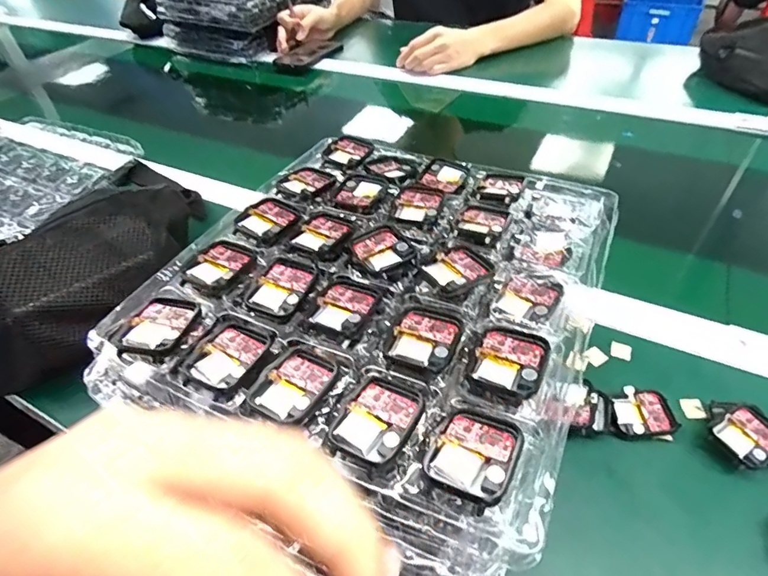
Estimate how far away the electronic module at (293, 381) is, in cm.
24.0
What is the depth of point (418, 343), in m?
0.25
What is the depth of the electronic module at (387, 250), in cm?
30.7
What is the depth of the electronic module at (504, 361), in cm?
23.9
